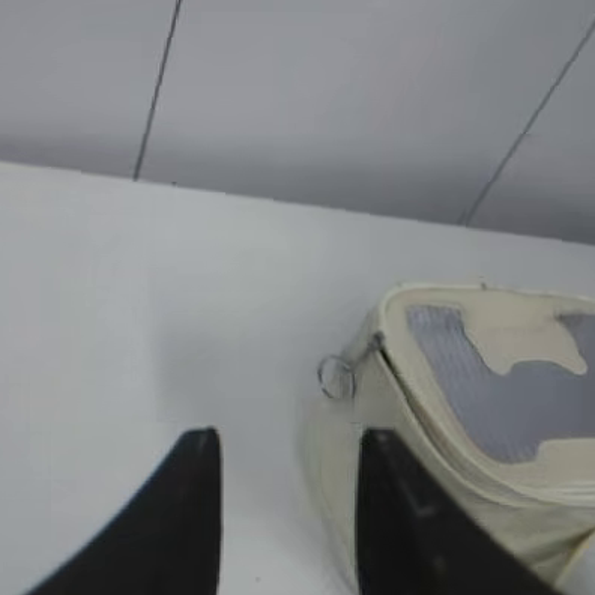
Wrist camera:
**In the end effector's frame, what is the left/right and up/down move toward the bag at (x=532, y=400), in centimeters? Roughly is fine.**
right by 14 cm and down by 13 cm

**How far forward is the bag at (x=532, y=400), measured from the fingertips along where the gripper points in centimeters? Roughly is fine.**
26 cm

